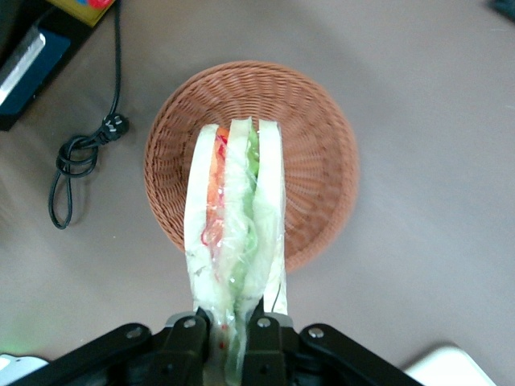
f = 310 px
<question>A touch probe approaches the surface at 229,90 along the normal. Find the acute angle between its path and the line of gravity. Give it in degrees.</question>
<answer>56</answer>
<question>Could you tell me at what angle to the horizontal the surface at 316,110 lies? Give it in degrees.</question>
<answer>59</answer>
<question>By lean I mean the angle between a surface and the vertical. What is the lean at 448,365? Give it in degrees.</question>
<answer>90</answer>
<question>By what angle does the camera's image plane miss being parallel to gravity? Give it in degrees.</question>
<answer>79</answer>
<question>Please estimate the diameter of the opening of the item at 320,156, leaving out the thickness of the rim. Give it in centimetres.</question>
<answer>26.8</answer>
